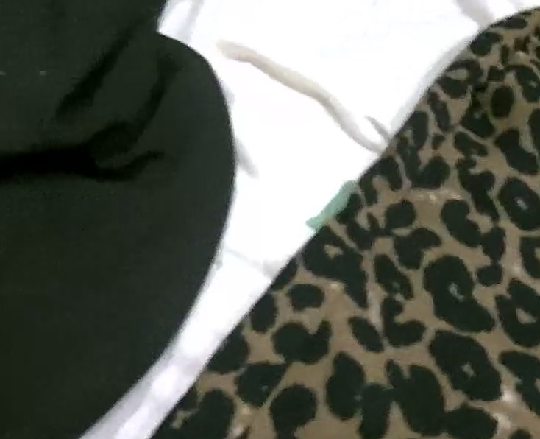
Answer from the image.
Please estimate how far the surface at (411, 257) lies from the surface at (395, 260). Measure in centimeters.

0.7 centimeters

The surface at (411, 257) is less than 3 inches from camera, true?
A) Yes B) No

B

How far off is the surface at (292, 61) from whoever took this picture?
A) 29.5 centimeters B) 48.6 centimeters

A

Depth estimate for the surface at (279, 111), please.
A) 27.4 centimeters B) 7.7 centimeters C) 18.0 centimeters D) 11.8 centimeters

A

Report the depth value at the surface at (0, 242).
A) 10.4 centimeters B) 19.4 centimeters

B

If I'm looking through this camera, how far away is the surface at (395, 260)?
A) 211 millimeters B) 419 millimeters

A

